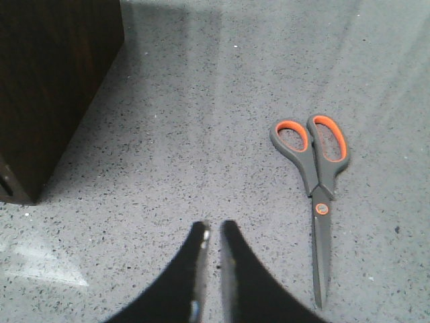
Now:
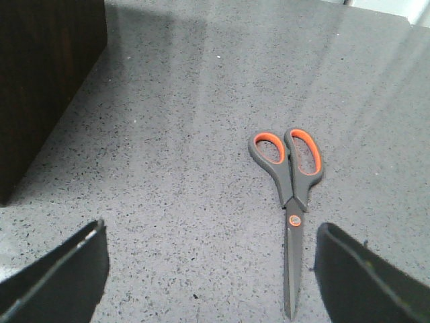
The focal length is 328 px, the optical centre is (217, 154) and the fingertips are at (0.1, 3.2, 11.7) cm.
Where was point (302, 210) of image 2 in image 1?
[328, 198]
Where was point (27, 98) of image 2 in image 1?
[50, 98]
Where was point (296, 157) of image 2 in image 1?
[320, 144]
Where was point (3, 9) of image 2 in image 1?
[22, 11]
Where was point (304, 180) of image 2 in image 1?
[330, 167]
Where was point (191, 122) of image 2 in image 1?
[211, 114]
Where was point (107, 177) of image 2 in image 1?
[131, 172]
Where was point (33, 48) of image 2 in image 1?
[53, 49]
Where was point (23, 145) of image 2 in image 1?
[49, 145]
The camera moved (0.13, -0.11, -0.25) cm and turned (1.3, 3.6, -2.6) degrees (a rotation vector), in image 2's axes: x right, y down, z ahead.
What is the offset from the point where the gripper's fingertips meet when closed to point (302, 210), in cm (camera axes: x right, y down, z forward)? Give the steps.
Same point in image 1: (328, 198)
Lens distortion: small
Without the rotation = (328, 198) rotated by (-1.3, -3.6, 2.6) degrees = (304, 209)
Disparity in x = 304 - 302 = 2 px, too small to triangulate
Depth: about 30.5 cm
Right of the camera = (x - centre x) * depth / focal length = (302 - 217) * 30.5 / 328 = 7.9 cm
Down from the camera = (y - centre y) * depth / focal length = (210 - 154) * 30.5 / 328 = 5.2 cm
From the fingertips = (right, down, depth) - fingertips = (7.9, 5.2, 30.5) - (0.1, 3.2, 11.7) = (7.8, 2.0, 18.8) cm
Would the fingertips close on that exact spot? no
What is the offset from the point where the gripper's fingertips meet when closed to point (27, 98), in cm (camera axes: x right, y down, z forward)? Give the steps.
Same point in image 1: (50, 98)
Lens distortion: small
Without the rotation = (50, 98) rotated by (-1.3, -3.6, 2.6) degrees = (27, 96)
Disparity in y = 96 - 98 = -2 px, too small to triangulate
Depth: about 26.7 cm
Right of the camera: about -15.3 cm
Down from the camera: about -4.5 cm
From the fingertips = (right, down, depth) - fingertips = (-15.3, -4.5, 26.7) - (0.1, 3.2, 11.7) = (-15.4, -7.7, 15.0) cm
Would the fingertips close on that exact spot? no
